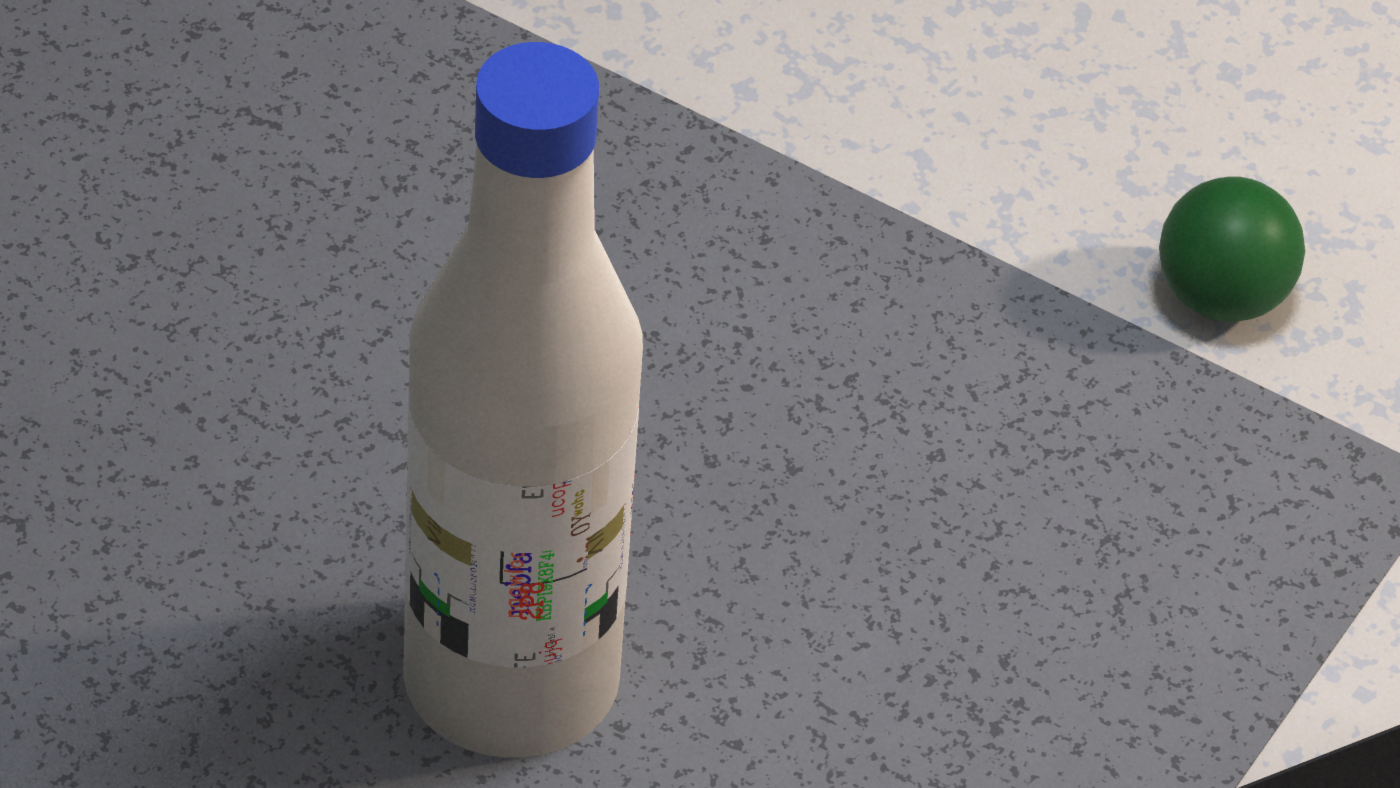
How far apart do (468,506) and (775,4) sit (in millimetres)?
325

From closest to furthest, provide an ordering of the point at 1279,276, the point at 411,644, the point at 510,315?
the point at 510,315
the point at 411,644
the point at 1279,276

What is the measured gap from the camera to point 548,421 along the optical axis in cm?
132.1

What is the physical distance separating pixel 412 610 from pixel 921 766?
0.483ft

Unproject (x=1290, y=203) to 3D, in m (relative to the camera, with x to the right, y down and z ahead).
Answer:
(0.179, -0.058, 1.580)

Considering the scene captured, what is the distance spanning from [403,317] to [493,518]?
0.627ft

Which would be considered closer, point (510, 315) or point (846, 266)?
point (510, 315)

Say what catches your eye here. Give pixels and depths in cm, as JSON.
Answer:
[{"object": "ball", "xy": [1232, 249], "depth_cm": 151.6}]

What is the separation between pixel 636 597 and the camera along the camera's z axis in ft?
4.80

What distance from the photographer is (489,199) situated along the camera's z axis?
4.220 ft

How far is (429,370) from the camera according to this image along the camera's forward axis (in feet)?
4.35

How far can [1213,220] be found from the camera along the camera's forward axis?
1518 millimetres

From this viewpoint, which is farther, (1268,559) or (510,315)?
(1268,559)

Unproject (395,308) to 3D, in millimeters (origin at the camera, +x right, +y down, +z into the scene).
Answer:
(-89, -25, 1531)

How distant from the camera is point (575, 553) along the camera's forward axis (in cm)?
136.5

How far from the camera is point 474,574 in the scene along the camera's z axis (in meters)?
1.37

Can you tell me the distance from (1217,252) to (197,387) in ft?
0.98

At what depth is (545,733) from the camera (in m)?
1.42
